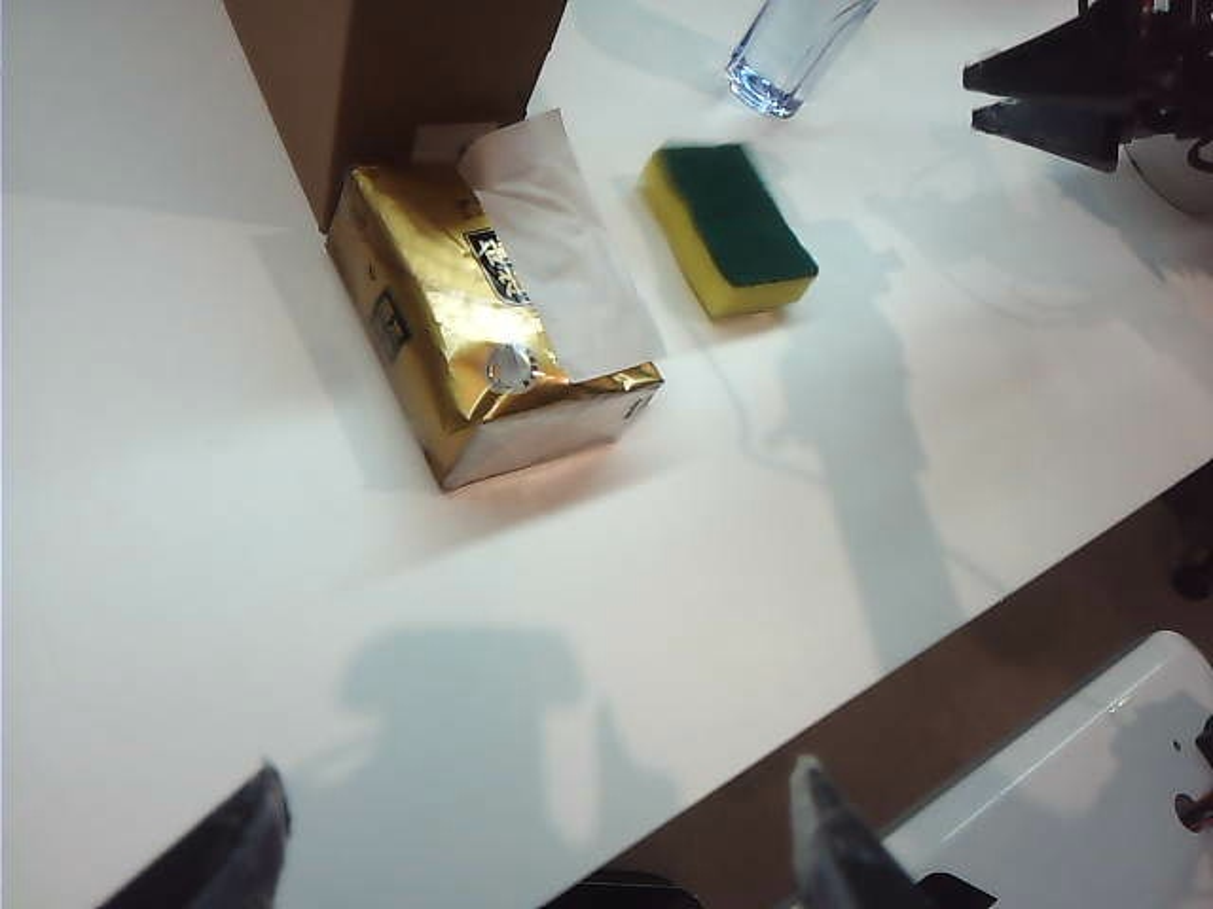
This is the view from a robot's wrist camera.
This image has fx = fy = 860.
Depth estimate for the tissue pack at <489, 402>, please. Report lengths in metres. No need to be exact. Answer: 0.34
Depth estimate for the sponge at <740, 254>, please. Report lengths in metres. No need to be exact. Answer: 0.49
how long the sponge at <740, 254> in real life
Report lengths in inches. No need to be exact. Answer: 4
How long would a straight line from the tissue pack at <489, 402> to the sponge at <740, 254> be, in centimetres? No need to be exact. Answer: 21
